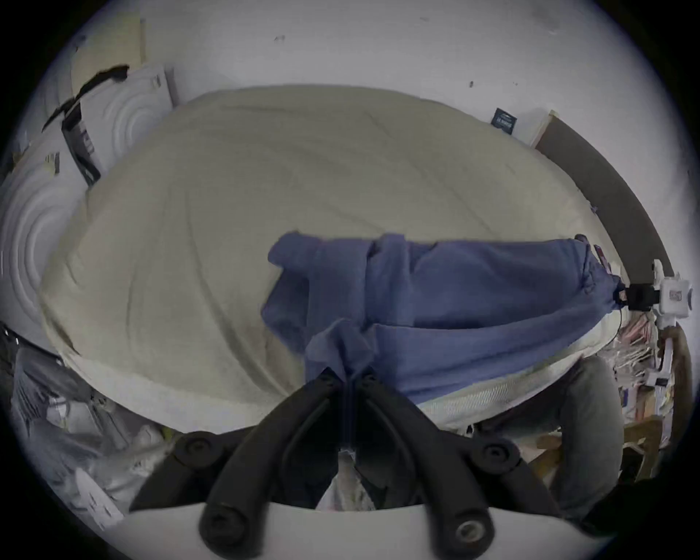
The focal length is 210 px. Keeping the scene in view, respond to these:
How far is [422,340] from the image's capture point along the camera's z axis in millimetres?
164

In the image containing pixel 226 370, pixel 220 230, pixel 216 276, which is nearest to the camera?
pixel 226 370

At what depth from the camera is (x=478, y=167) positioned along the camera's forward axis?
0.337 m

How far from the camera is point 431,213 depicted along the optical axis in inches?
9.24

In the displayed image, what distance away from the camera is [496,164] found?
380 mm

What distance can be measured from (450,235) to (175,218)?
1.093ft

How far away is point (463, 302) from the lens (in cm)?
18.7

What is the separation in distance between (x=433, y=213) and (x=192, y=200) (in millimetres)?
307

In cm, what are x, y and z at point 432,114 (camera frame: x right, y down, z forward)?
(27.7, -56.1, 51.3)

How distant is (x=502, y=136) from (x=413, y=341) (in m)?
1.062

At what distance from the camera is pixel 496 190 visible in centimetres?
30.3

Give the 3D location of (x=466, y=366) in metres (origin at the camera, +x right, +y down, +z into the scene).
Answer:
(0.111, 0.082, 0.168)

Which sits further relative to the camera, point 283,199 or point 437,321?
point 283,199

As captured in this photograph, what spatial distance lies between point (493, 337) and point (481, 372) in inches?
1.47

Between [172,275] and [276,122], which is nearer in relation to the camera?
[172,275]

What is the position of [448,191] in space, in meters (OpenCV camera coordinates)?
(0.146, -0.133, 0.266)

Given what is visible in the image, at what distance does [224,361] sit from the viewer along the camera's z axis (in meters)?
0.135

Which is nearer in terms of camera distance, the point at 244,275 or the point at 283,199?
the point at 244,275

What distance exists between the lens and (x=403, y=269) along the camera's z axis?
183 mm

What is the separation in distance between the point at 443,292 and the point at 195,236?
0.859ft

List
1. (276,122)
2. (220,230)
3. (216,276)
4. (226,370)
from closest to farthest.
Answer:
(226,370) → (216,276) → (220,230) → (276,122)

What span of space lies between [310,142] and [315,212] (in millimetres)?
170

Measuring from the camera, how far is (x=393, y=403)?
2.82 inches
